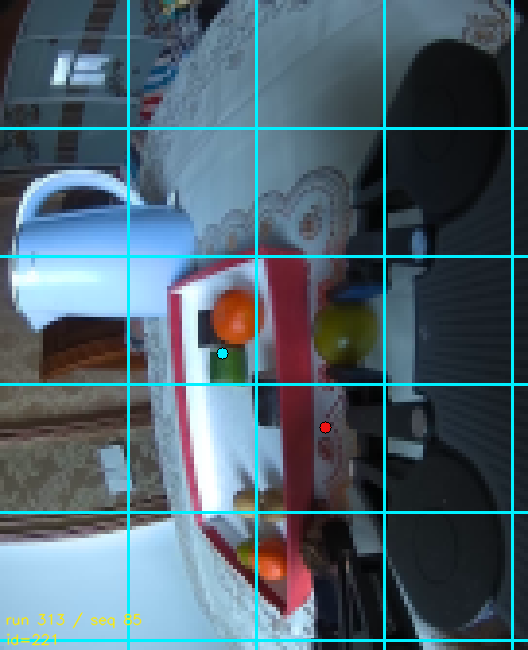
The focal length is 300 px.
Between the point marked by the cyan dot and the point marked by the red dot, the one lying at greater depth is the point marked by the cyan dot.
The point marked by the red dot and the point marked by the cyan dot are 10.3 cm apart.
